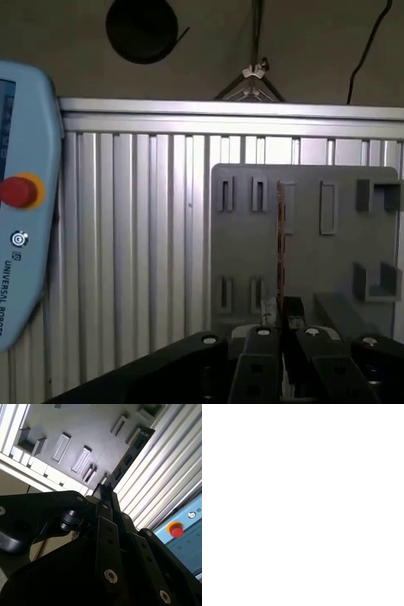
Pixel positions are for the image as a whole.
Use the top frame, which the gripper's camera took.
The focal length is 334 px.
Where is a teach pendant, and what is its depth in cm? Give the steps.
Position in the image: (7, 278)
Edge pixels: (23, 64), (23, 328)
Span in pixels = 328 − 64 = 264 px
Actual span ≈ 26.8 cm
Distance = focal length × actual span ÷ span in pixels = 334 × 26.8 ÷ 264 = 33.9 cm
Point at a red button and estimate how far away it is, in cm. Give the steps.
Position in the image: (18, 190)
Edge pixels: (18, 176), (18, 208)
Span in pixels = 208 − 176 = 32 px
Actual span ≈ 2.9 cm
Distance = focal length × actual span ÷ span in pixels = 334 × 2.9 ÷ 32 = 30.3 cm
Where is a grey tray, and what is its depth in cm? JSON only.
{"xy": [336, 253], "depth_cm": 37.3}
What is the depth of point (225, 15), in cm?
115.4
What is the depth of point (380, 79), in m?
1.192
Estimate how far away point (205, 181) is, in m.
0.370
